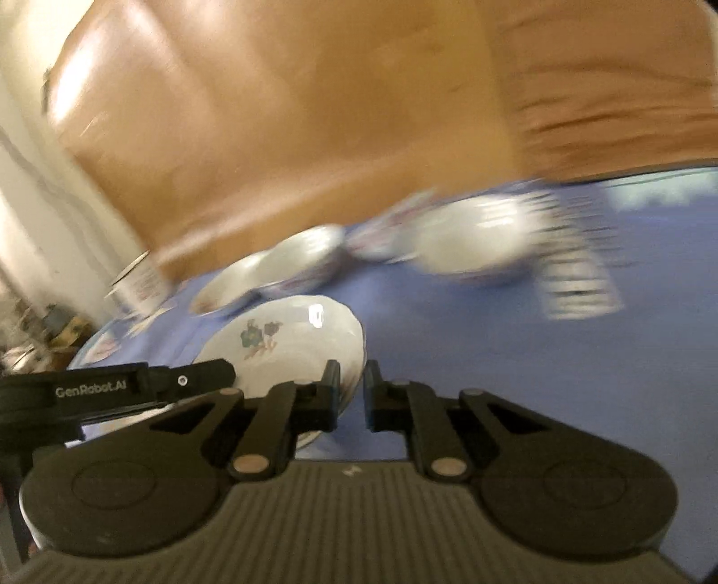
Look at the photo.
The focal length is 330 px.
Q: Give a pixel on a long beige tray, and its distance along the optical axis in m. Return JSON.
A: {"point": null, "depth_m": null}
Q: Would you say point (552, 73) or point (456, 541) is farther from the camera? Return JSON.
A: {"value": "point (552, 73)"}
